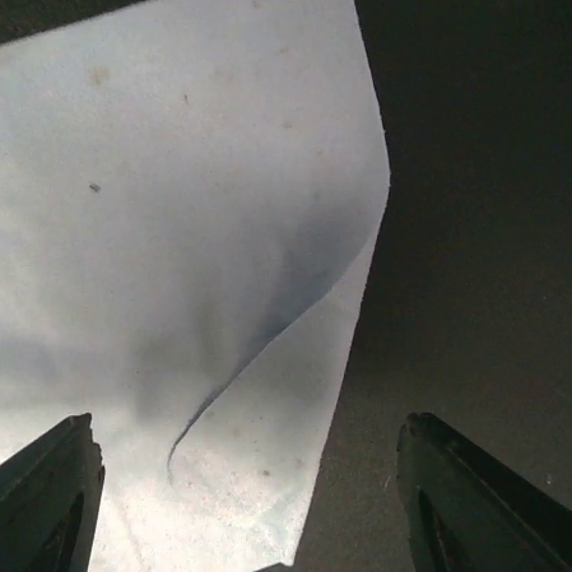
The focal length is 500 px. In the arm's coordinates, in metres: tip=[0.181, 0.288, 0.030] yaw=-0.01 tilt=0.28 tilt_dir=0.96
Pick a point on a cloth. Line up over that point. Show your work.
Cloth: pixel (110, 215)
Where the gripper would land: (236, 390)
Error right in the image ≈ -0.025 m
Error up in the image ≈ 0.042 m
Image right, in the arm's axes = (cos(yaw), sin(yaw)) = (cos(-0.01), sin(-0.01)) = (1.000, -0.010)
Image up, in the arm's axes = (-sin(yaw), cos(yaw)) = (0.010, 1.000)
Move = error right × image right + error up × image up = -0.025 × (1.000, -0.010) + 0.042 × (0.010, 1.000) = (-0.025, 0.042) m
Goal = tip + move = (0.181, 0.288) + (-0.025, 0.042) = (0.156, 0.330) m
Distance to move = √((-0.025)² + 0.042²) = 0.049 m
Already lined up (within 0.02 m)? 0.049 ≥ 0.02, so no
